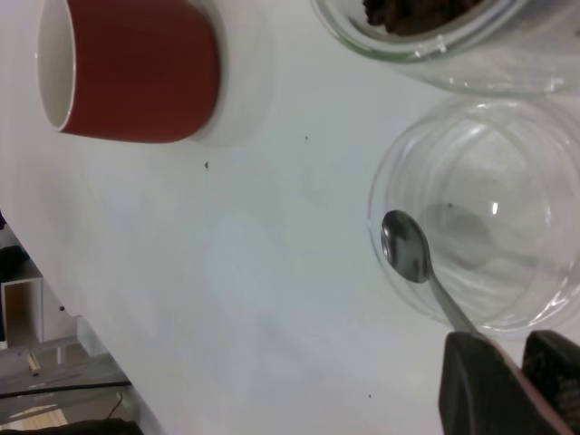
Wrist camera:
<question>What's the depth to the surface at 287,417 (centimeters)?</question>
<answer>32.8 centimeters</answer>
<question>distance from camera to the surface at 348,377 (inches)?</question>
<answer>11.1 inches</answer>
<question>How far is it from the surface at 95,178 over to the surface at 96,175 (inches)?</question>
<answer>0.2 inches</answer>
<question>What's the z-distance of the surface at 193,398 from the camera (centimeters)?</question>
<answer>42.9 centimeters</answer>
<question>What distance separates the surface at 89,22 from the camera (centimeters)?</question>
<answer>28.7 centimeters</answer>
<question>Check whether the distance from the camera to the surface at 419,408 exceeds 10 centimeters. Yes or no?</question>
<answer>yes</answer>
